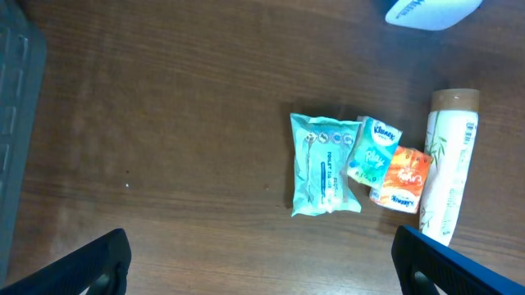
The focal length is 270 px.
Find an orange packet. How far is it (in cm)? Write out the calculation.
Pixel: (398, 196)
Endpoints: (391, 208), (409, 148)
Apparent size = sqrt((409 - 391)^2 + (208 - 148)^2) = 63 px
True size: about 7.6 cm
Depth = focal length * true size / apparent size = 270 * 7.6 / 63 = 32.6 cm
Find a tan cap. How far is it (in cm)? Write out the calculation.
Pixel: (460, 99)
Endpoints: (455, 88), (455, 109)
Apparent size = 109 - 88 = 21 px
True size: about 2.5 cm
Depth = focal length * true size / apparent size = 270 * 2.5 / 21 = 32.1 cm
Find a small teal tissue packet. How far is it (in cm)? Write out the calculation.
Pixel: (323, 134)
Endpoints: (325, 117), (326, 212)
Apparent size = sqrt((326 - 325)^2 + (212 - 117)^2) = 95 px
True size: about 11.1 cm
Depth = focal length * true size / apparent size = 270 * 11.1 / 95 = 31.5 cm
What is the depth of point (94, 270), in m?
0.076
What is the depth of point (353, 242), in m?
0.347
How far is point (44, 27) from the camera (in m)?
0.298
